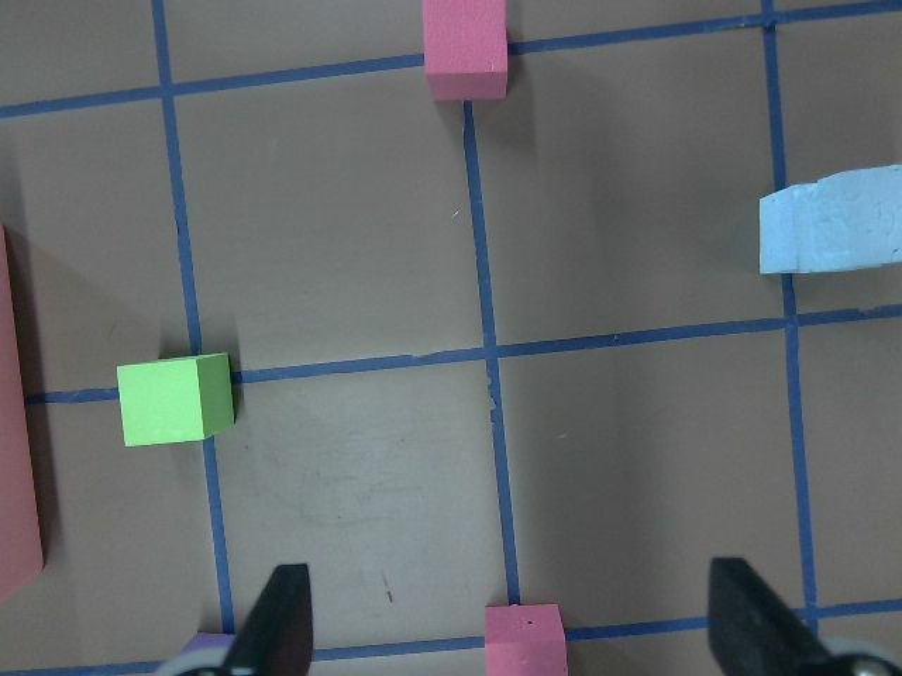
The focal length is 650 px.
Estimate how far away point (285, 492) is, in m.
0.539
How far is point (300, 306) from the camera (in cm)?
53.3
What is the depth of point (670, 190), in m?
0.519
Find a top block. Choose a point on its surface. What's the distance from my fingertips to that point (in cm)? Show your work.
Where the fingertips would meet: at (505, 574), depth ≈ 16.0 cm
Top block: at (465, 31), depth ≈ 46.2 cm
Forward = object depth − fingertip depth = 46.2 − 16.0 = 30.2 cm
Right of the fingertips ≈ -0.5 cm
Down from the fingertips ≈ -27.6 cm
Distance = √(forward² + right² + down²) = √(30.2² + (-0.5)² + (-27.6)²) = 40.9 cm
